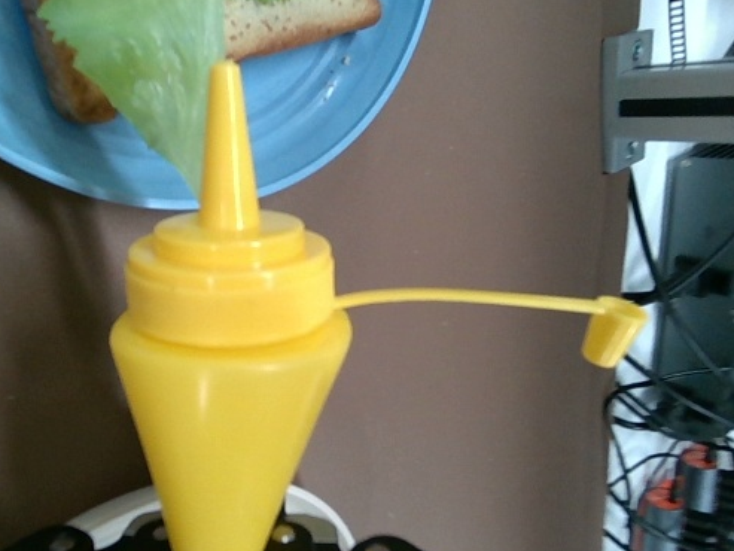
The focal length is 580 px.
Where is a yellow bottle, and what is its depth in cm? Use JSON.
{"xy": [230, 340], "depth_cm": 9.0}
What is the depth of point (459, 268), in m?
0.30
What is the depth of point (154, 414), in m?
0.09
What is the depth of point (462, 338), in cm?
31.7
